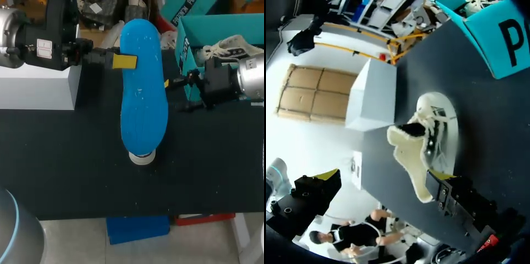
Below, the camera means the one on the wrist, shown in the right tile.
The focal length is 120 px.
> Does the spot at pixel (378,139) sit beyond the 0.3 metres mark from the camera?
Yes.
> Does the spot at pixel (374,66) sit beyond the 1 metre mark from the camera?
No.
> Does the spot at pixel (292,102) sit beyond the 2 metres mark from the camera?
No.
